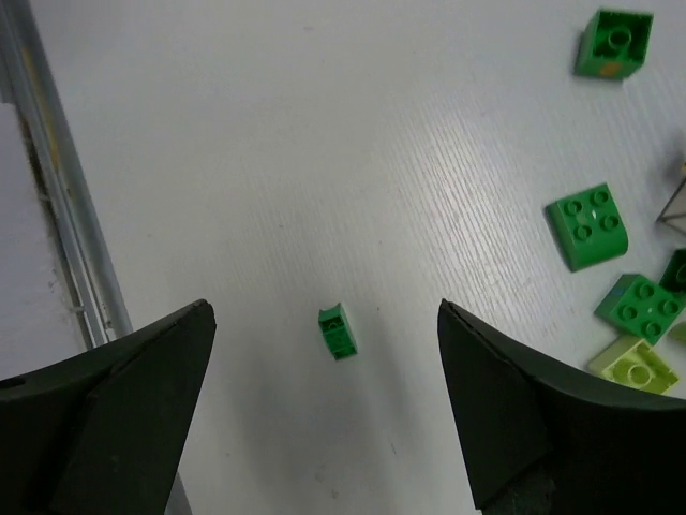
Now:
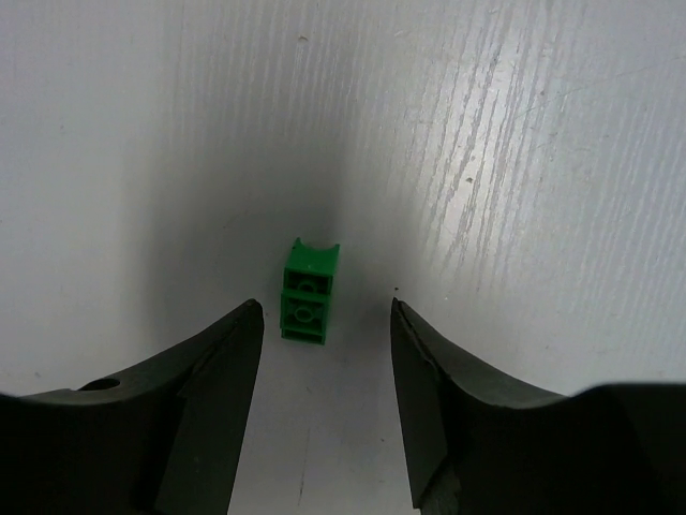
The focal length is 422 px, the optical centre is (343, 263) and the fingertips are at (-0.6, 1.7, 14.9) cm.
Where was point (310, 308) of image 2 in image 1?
[339, 335]
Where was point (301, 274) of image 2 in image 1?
[327, 320]
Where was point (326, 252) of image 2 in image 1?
[335, 307]
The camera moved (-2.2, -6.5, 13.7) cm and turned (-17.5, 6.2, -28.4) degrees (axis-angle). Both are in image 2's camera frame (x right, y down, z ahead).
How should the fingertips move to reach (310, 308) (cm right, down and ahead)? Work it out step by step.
Match in image 1: (339, 335)
Lens distortion: small
Without the rotation = (339, 335) rotated by (17.5, -6.2, 28.4) degrees = (292, 188)
Shift in y = 188 - 308 = -120 px
Pixels from centre = 188 - 263 = -75 px
Depth = (focal length · move down - pixels from centre · move ahead) / shift = (422 · (-6.5) - (-75) · 13.7) / (-120) = (-2743 - (-1027.5)) / (-120) = -1715.5 / (-120) = 14.3 cm
Right of the camera = (x - centre x) · depth / focal length = (310 - 343) · 14.3 / 422 = -1.1 cm
Down from the camera = (y - centre y) · depth / focal length = (308 - 263) · 14.3 / 422 = 1.5 cm
Offset = (right, down, depth) - fingertips = (-1.1, 1.5, 14.3) - (-0.6, 1.7, 14.9) = (-0.5, -0.2, -0.6) cm
If I closed now, would that point be between the fingertips? yes
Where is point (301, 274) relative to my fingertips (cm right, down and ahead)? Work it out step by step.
Match in image 1: (327, 320)
Lens distortion: small
Without the rotation = (327, 320) rotated by (17.5, -6.2, 28.4) degrees = (288, 169)
Shift in y = 169 - 274 = -105 px
Pixels from centre = 169 - 263 = -94 px
Depth = (focal length · move down - pixels from centre · move ahead) / shift = (422 · (-6.5) - (-94) · 13.7) / (-105) = (-2743 - (-1287.8)) / (-105) = -1455.2 / (-105) = 13.9 cm
Right of the camera = (x - centre x) · depth / focal length = (301 - 343) · 13.9 / 422 = -1.4 cm
Down from the camera = (y - centre y) · depth / focal length = (274 - 263) · 13.9 / 422 = 0.4 cm
Offset = (right, down, depth) - fingertips = (-1.4, 0.4, 13.9) - (-0.6, 1.7, 14.9) = (-0.8, -1.3, -1.0) cm
If I closed now, would that point be between the fingertips? maybe
